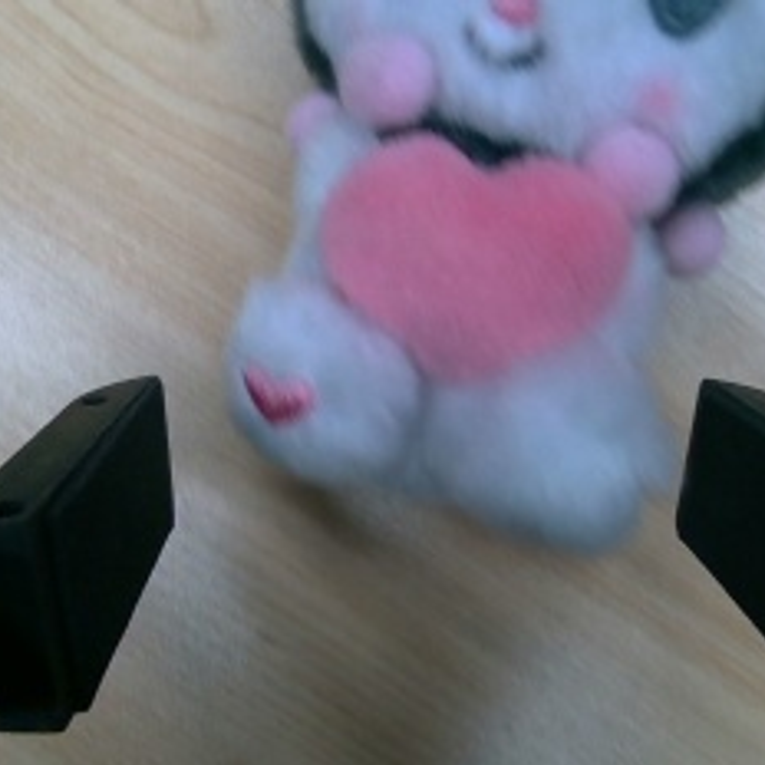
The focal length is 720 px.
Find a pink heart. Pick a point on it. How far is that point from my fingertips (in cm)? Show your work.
Where the fingertips would meet: at (421, 437), depth ~ 11.2 cm
Pink heart: at (473, 262), depth ~ 6.9 cm
Ahead = object depth - fingertip depth = 6.9 - 11.2 = -4.3 cm
Right of the fingertips ~ 0.2 cm
Down from the fingertips ~ -1.9 cm
Straight-line distance = sqrt(ahead**2 + right**2 + down**2) = sqrt((-4.3)**2 + 0.2**2 + (-1.9)**2) = 4.7 cm
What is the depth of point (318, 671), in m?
0.125
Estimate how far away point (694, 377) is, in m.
0.120
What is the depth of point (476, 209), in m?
0.070
